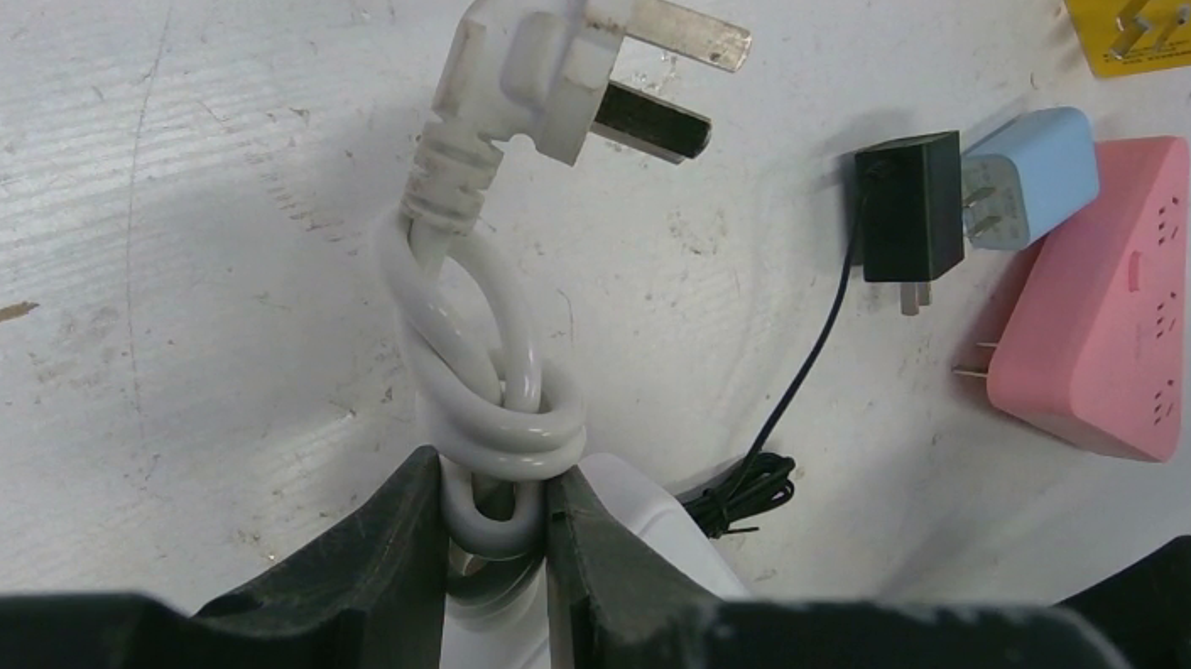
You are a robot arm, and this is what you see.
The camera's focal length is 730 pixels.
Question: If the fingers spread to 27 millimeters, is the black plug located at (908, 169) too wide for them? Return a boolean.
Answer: True

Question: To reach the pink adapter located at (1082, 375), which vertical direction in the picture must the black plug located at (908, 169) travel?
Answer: down

